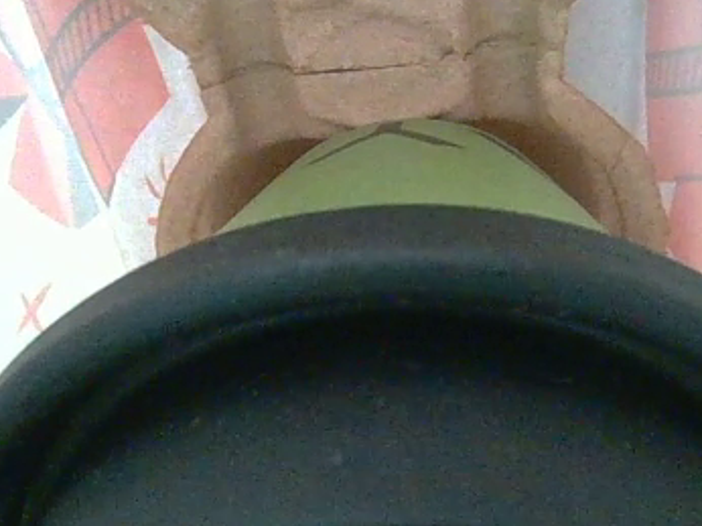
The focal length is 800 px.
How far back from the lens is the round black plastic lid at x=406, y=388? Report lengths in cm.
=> 5.6 centimetres
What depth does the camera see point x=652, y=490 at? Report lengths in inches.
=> 2.1 inches
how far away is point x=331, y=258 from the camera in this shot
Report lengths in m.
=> 0.056 metres
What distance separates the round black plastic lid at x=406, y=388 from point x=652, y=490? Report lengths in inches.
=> 0.7 inches
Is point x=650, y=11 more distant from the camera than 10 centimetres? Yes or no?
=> yes
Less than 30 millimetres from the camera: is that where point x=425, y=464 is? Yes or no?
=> no
